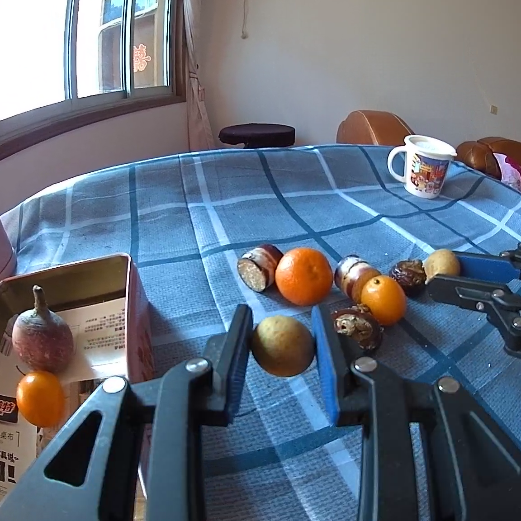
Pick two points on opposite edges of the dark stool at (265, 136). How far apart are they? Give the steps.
Physical size ≈ 58.9 cm
Edge pixels: (218, 136), (295, 136)
Size in the image = 295 - 218 = 77 px
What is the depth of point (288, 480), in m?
0.106
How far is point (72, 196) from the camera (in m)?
0.316
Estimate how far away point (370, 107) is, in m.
2.210
